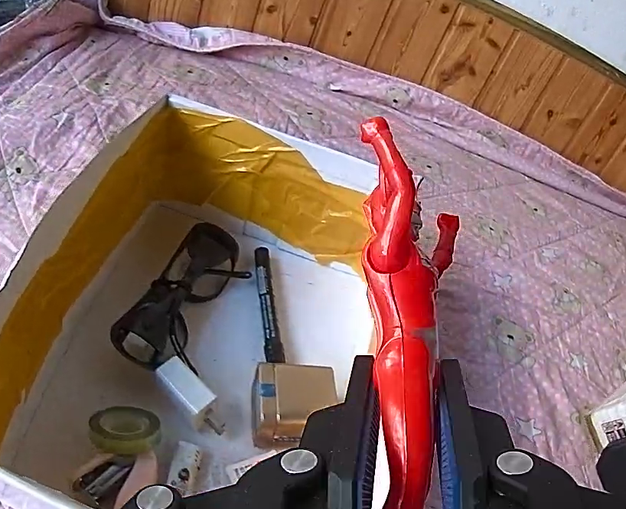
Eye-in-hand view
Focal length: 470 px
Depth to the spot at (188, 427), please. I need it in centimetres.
Roughly 30 centimetres.
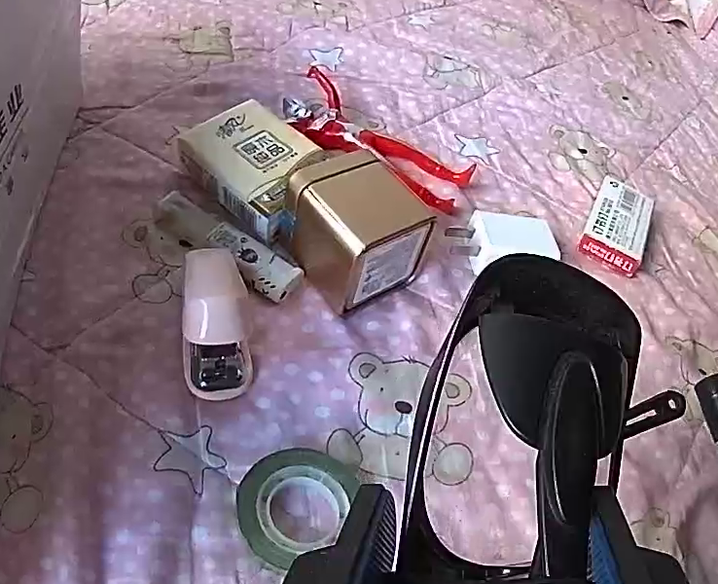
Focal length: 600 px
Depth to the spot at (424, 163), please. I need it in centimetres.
Roughly 34 centimetres.
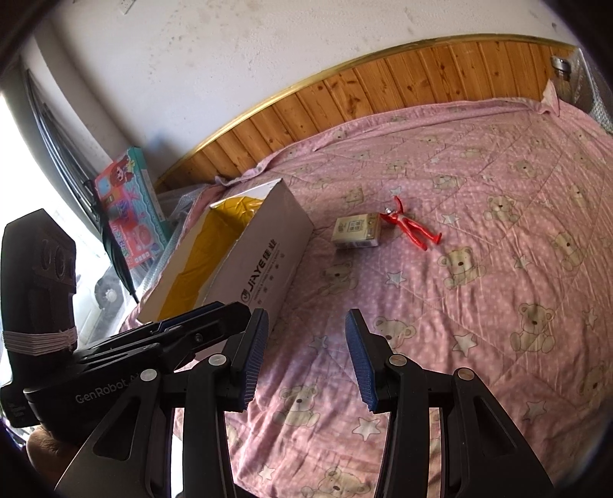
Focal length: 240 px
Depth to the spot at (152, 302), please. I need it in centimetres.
Roughly 38 centimetres.
